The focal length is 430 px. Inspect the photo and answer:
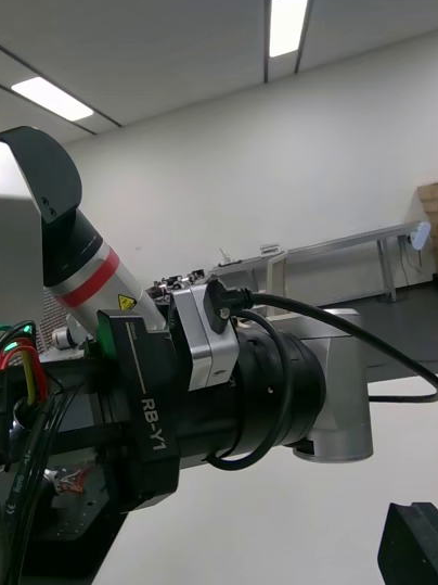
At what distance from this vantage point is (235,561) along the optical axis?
2.083 feet

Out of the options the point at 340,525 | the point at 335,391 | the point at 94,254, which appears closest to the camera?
the point at 335,391

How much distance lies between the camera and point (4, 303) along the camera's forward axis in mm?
293

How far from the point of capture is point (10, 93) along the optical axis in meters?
3.552

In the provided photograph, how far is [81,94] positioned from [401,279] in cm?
382.7

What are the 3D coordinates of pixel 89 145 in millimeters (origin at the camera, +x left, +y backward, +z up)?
(1531, -5013, 1727)

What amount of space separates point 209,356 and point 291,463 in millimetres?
762

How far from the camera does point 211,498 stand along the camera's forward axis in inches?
31.86

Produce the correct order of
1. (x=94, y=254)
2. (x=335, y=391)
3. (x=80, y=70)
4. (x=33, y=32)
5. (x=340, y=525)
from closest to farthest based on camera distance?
(x=335, y=391), (x=94, y=254), (x=340, y=525), (x=33, y=32), (x=80, y=70)

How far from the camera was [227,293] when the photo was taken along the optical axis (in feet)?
0.629

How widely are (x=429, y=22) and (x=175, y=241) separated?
3289 mm

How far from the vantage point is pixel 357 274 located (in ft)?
16.110

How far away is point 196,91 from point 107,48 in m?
1.358

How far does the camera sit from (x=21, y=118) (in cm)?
405.1

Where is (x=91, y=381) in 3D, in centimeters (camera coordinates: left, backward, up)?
(8.0, -26.2, -5.6)

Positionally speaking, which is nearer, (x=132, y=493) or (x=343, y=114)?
(x=132, y=493)

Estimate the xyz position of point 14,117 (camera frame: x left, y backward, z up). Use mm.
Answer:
(1944, -3998, 1662)

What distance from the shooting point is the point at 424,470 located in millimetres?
753

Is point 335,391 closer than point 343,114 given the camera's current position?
Yes

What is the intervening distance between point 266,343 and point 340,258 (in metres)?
4.837

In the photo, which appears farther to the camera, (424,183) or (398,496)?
(424,183)

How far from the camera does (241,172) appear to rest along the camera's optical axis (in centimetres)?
480.1

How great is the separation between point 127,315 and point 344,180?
476.4 cm
